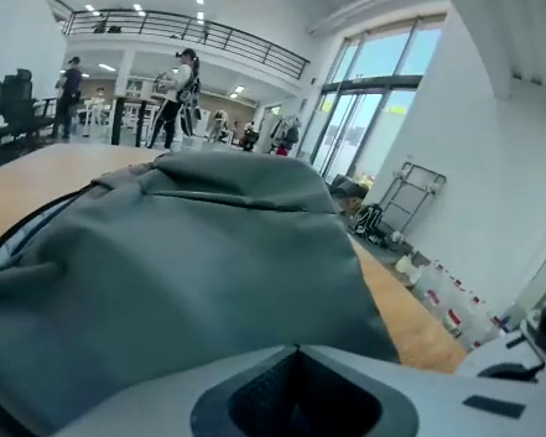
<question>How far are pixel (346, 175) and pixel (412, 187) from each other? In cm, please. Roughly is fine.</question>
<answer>178cm</answer>
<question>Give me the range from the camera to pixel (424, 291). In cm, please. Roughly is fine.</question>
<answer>153cm</answer>
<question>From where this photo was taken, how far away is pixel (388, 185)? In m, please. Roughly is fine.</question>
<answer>2.45m</answer>
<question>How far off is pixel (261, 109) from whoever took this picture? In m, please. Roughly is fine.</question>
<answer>7.12m</answer>
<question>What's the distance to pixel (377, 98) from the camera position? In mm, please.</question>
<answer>3292mm</answer>
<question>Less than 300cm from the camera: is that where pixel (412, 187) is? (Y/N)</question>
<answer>Y</answer>
